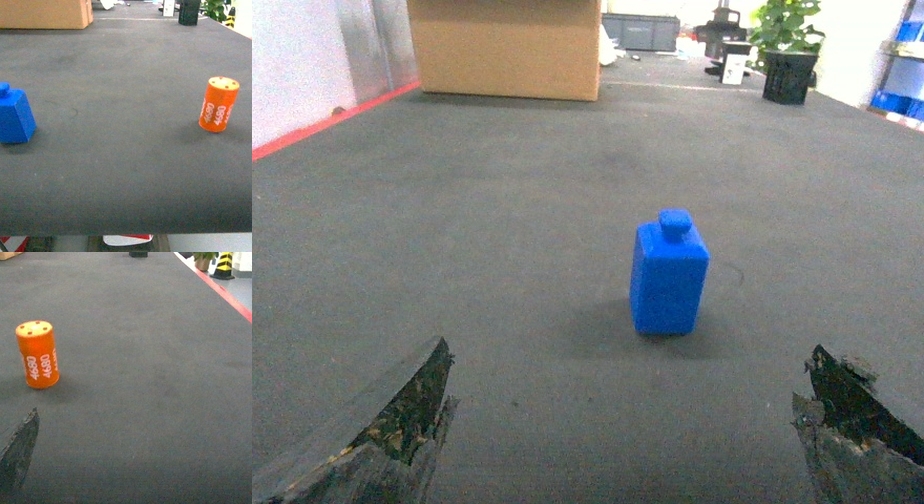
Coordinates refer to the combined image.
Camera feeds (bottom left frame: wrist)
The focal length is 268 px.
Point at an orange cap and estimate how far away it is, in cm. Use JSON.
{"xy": [38, 355], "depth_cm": 33.3}
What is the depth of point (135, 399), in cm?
34.5
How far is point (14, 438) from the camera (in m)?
0.082
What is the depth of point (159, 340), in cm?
49.6
